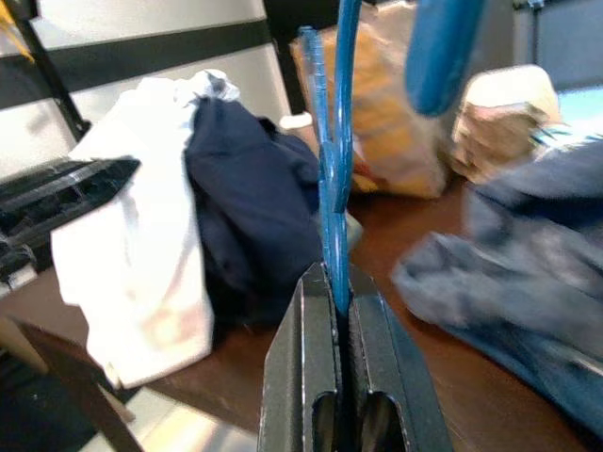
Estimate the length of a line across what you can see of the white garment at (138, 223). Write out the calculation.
True span ≈ 35.7 cm
Edges: (121, 384), (154, 78)
Span in pixels = √((154 − 121)² + (384 − 78)²) = 308 px
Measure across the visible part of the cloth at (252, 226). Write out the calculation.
True span ≈ 24.8 cm
Edges: (250, 114), (255, 322)
Span in pixels = √((255 − 250)² + (322 − 114)²) = 208 px
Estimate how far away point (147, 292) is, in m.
0.368
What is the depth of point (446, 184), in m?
0.573
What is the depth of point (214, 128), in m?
0.428
